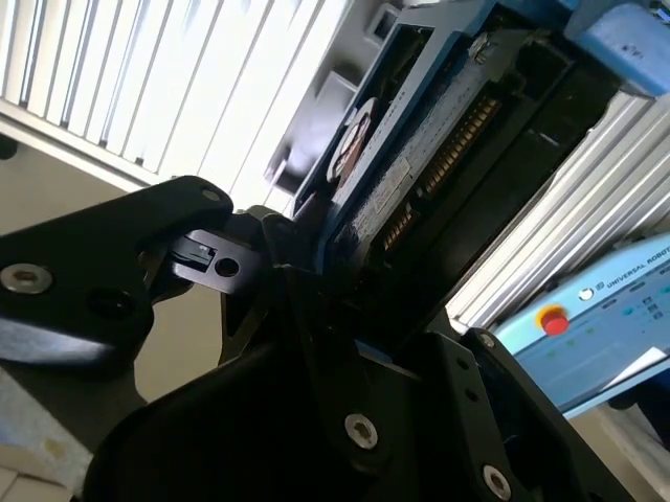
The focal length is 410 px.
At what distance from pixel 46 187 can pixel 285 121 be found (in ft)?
4.148

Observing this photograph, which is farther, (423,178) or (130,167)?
(130,167)

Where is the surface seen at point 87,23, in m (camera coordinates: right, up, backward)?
(-0.232, 0.216, -0.383)

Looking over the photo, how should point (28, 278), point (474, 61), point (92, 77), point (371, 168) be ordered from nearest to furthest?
point (28, 278)
point (474, 61)
point (371, 168)
point (92, 77)

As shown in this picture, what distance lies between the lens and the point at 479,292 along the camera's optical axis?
1.768ft

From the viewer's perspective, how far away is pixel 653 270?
1.599 feet

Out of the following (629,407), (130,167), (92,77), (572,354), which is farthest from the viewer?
(629,407)

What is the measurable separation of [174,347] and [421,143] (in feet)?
5.606

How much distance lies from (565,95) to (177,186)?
86 millimetres

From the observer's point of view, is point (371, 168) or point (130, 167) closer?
point (371, 168)

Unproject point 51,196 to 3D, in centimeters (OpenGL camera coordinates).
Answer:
(-93.2, 19.3, -134.3)

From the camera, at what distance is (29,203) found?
136.1 centimetres

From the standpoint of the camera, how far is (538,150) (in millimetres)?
81

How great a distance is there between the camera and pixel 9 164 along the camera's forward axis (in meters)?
1.290

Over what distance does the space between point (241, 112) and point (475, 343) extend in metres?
0.380

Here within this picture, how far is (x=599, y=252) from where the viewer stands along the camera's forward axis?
0.510 metres

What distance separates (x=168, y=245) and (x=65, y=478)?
51mm

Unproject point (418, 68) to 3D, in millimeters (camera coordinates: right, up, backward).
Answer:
(23, 52, -115)

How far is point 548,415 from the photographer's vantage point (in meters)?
0.095

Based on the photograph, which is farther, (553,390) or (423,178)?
(553,390)

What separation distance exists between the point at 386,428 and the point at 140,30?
443 mm

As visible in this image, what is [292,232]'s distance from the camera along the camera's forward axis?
11.9 centimetres

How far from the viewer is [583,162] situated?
0.452 m
